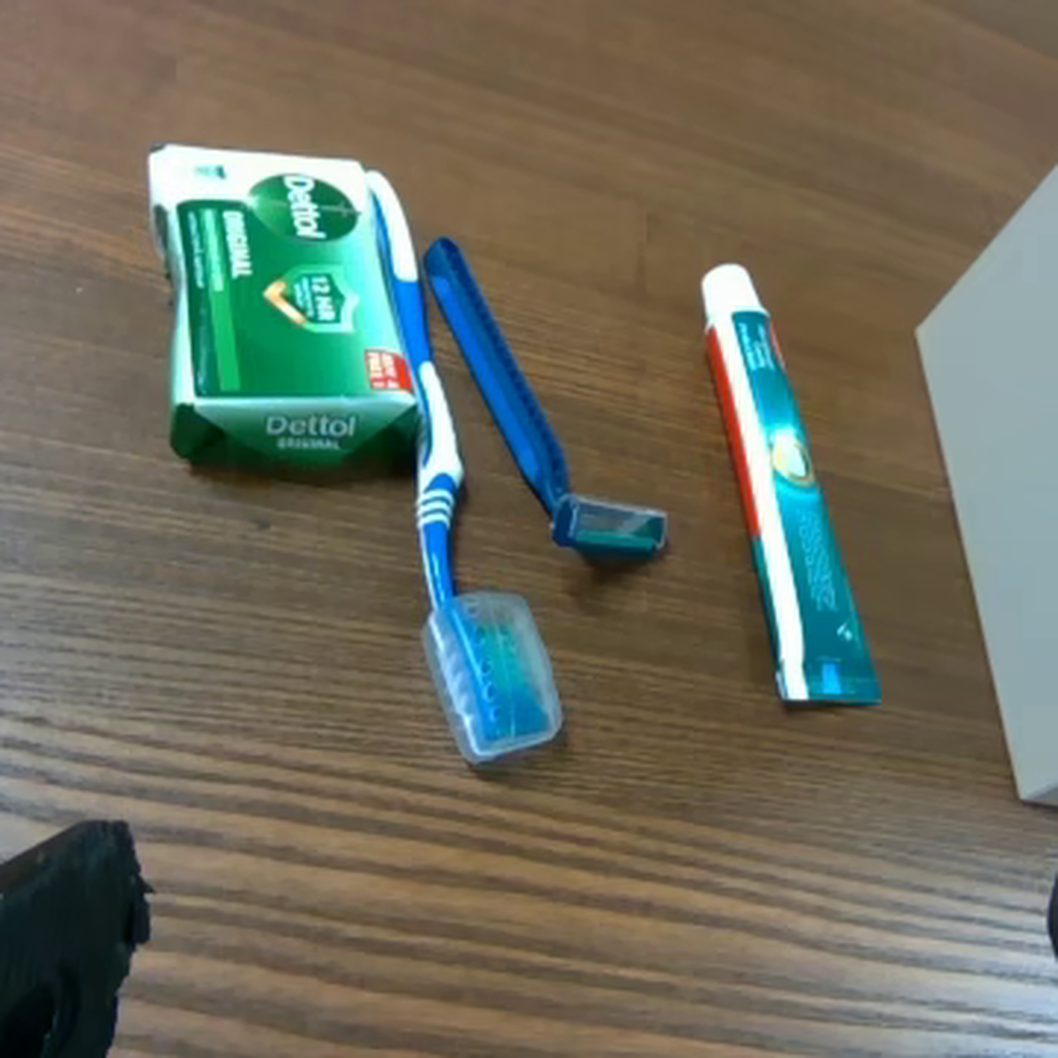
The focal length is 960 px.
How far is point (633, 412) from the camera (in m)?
0.287
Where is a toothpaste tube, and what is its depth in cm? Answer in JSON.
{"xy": [824, 665], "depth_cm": 24.7}
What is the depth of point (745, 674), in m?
0.250
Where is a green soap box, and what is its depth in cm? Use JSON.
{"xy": [289, 392], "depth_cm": 21.4}
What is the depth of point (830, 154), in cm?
41.5
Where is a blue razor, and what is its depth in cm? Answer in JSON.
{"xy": [609, 530], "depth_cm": 24.6}
